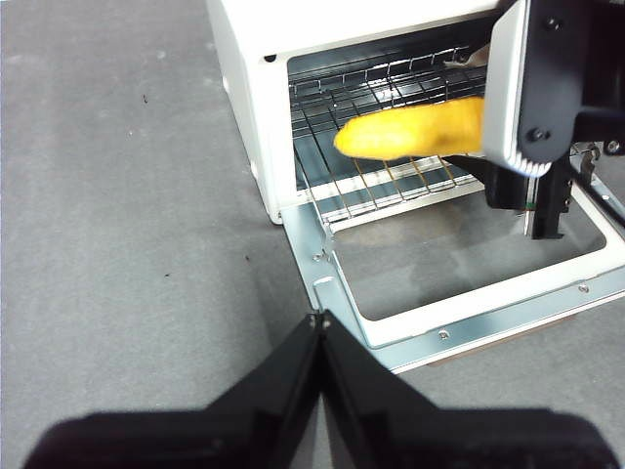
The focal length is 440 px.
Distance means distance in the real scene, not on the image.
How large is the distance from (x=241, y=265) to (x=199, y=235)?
5.3 cm

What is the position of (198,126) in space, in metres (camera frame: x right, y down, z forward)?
(-0.136, -0.122, 0.498)

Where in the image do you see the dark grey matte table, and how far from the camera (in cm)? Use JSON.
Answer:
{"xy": [127, 195], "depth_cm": 44.6}

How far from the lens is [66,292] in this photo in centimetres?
39.0

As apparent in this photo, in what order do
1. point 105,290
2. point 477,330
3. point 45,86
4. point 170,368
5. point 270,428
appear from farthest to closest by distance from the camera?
1. point 45,86
2. point 105,290
3. point 170,368
4. point 477,330
5. point 270,428

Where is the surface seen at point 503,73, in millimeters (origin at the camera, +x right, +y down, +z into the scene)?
(82, -72, 200)

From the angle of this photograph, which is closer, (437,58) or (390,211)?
(390,211)

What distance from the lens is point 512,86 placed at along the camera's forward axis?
0.196 meters

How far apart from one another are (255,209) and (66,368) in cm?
20.7

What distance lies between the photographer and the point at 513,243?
1.355ft

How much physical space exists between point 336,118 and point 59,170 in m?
0.294

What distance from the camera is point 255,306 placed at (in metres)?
0.383

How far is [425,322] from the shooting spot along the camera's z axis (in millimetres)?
327

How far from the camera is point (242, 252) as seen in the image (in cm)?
41.1

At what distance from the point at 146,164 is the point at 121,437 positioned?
45.5cm

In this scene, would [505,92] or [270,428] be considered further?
[505,92]

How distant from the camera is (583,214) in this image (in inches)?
16.90

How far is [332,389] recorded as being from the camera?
0.322 feet
